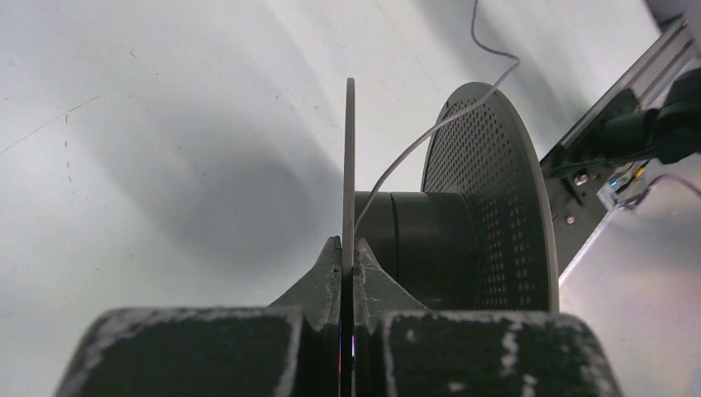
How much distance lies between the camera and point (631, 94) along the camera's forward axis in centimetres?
51.6

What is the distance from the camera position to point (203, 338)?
0.106ft

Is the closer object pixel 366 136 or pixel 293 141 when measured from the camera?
pixel 293 141

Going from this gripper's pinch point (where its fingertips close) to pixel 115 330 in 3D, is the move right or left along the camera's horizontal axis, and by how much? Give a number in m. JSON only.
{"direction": "left", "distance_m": 0.021}

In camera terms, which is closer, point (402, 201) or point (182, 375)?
point (182, 375)

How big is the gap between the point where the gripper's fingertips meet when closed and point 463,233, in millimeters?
56

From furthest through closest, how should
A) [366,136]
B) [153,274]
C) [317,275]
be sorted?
[366,136] → [153,274] → [317,275]

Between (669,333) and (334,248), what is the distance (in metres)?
0.63

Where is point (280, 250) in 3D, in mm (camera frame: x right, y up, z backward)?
(-65, -46, -320)

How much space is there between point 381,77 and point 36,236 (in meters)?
0.32

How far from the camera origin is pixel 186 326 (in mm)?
33

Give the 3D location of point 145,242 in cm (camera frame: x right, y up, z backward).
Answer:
(-16.6, -3.5, -28.2)

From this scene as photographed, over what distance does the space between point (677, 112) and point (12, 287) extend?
0.61m

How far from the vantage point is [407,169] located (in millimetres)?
372

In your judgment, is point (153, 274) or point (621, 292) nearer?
point (153, 274)

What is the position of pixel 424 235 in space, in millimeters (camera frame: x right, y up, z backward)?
(34, -17, -168)

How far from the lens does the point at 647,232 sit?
1.666 feet

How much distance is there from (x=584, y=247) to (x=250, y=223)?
41.7 cm

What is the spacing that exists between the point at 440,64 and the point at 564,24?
0.728 ft

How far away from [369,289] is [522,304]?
0.07 metres

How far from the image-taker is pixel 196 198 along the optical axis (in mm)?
299

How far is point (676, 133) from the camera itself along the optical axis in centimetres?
37.4

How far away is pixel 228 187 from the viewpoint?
0.31 metres

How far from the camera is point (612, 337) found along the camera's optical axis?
46.5 cm

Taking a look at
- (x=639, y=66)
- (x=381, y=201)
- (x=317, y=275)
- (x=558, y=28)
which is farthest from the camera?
(x=639, y=66)

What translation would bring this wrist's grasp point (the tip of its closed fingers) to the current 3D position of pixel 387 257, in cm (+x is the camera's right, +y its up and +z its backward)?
(1.7, -0.8, -1.4)

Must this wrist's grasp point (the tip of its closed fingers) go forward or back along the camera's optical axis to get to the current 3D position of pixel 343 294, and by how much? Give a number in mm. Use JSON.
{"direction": "back", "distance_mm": 59}
